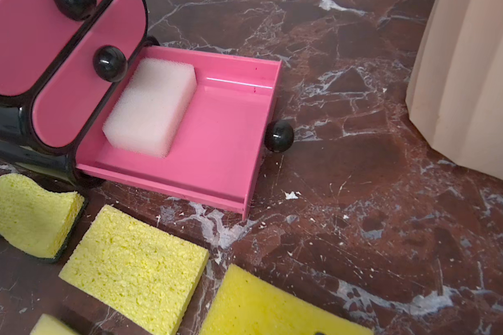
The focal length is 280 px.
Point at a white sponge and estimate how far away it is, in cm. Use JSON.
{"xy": [142, 125], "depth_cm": 29.9}
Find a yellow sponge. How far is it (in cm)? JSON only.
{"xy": [260, 327], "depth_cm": 21.1}
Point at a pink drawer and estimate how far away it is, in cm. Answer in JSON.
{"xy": [18, 32], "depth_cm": 19.5}
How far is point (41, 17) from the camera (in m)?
0.206
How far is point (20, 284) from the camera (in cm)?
27.9
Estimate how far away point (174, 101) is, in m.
0.311
